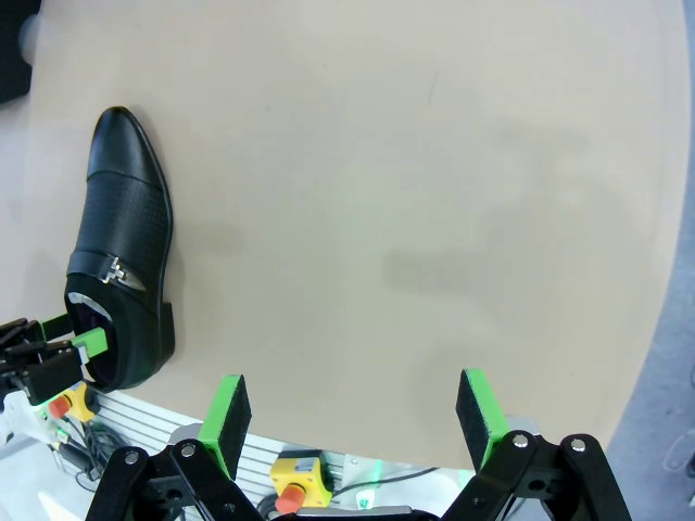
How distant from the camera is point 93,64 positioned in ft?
1.078

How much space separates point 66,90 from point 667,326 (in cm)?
171.7

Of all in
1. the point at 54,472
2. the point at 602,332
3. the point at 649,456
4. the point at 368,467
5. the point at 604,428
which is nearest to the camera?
the point at 602,332

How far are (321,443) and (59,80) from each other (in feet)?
1.707

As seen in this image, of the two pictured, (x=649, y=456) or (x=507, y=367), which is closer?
(x=507, y=367)

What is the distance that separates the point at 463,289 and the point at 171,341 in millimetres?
290

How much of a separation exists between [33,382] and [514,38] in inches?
18.25

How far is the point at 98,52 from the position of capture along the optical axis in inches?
12.75

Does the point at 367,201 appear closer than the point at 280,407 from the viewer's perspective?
Yes

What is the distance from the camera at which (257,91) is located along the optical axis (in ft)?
1.011

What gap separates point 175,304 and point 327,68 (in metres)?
0.271

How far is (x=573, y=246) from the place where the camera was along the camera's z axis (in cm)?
29.2

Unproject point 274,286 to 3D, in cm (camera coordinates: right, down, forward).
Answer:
(-6.6, 1.6, 35.3)

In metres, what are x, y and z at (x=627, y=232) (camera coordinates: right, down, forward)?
(0.238, -0.030, 0.278)

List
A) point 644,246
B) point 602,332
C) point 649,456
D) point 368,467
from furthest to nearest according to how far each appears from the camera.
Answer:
point 649,456 → point 368,467 → point 602,332 → point 644,246

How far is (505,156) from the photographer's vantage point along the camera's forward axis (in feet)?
0.937

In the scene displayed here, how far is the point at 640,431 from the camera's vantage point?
1.204m

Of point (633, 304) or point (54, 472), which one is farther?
point (54, 472)

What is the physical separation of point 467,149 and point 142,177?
0.919 ft

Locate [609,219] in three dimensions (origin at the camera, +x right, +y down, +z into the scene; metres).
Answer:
(0.219, -0.040, 0.279)

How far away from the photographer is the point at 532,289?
1.011ft

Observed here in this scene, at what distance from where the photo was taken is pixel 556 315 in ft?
1.016

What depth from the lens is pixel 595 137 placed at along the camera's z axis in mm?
264
